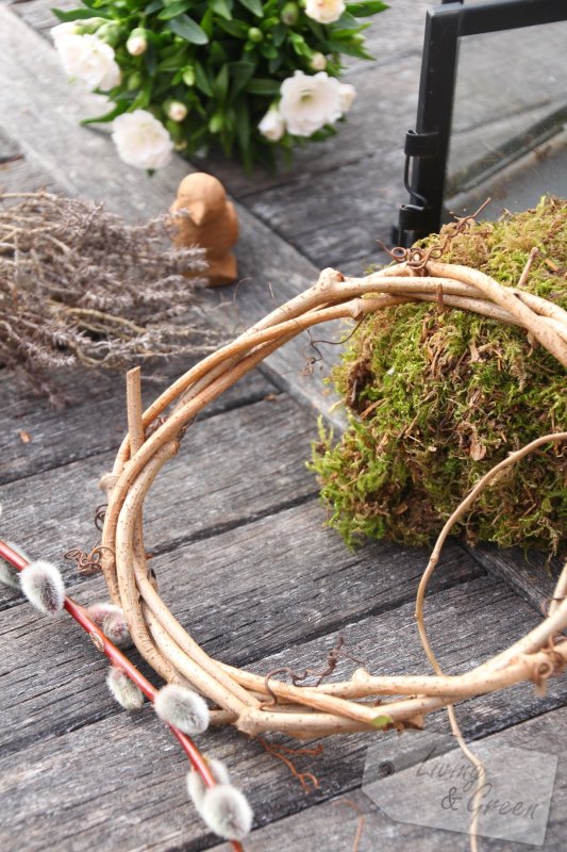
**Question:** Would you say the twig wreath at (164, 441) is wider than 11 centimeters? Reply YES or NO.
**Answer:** YES

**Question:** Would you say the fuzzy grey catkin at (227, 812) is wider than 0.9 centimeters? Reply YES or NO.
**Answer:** YES

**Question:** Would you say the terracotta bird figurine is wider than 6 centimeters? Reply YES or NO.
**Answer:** NO

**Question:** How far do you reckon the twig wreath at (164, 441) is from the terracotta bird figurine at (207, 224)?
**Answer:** 25.3 centimeters

